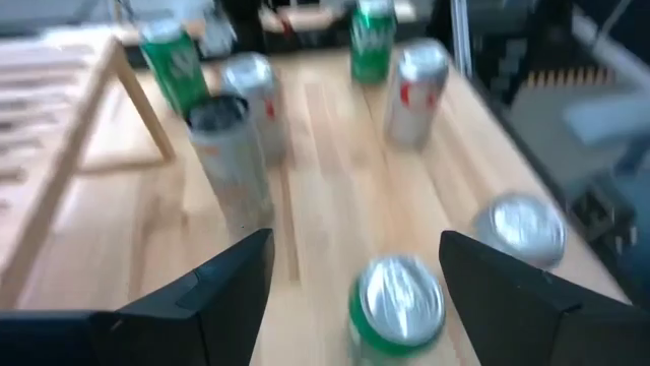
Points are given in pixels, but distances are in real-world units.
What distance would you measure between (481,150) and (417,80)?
156 millimetres

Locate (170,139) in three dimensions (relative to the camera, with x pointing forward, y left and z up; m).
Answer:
(0.470, 0.227, 0.066)

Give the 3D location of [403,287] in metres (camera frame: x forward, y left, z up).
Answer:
(0.208, -0.048, -0.064)

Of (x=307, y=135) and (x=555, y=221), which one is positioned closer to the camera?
(x=555, y=221)

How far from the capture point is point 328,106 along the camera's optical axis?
1.701 feet

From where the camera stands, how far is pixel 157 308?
5.7 centimetres

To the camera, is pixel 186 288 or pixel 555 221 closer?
pixel 186 288

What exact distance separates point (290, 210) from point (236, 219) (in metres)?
0.07

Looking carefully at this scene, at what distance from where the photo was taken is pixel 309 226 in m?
0.38

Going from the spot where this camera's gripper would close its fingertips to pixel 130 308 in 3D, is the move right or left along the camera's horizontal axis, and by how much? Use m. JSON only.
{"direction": "left", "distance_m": 0.046}

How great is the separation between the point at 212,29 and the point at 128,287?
485 millimetres

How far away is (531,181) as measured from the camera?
423 mm

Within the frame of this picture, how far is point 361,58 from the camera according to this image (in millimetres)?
505

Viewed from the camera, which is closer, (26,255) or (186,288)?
(186,288)

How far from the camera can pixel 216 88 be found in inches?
21.44

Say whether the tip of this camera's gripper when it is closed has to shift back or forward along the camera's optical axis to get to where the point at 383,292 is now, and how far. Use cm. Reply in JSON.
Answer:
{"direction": "forward", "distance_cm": 9.7}

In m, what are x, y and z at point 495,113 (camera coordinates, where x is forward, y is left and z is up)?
(0.507, -0.259, 0.113)

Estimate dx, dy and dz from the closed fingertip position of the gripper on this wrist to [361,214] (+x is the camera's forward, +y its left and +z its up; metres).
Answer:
(0.282, -0.029, -0.014)

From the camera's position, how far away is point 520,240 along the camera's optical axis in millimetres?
230

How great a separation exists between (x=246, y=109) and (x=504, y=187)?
1.089 feet

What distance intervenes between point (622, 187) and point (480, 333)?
14.67 inches

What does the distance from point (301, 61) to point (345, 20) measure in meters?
0.10

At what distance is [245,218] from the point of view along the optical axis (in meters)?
0.35

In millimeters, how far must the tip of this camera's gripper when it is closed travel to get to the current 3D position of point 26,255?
199

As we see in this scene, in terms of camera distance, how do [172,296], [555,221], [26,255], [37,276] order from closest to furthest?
1. [172,296]
2. [26,255]
3. [555,221]
4. [37,276]

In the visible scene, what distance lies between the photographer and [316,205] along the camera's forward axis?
1.310 ft

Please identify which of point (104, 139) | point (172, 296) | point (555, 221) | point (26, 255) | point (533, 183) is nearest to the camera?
point (172, 296)
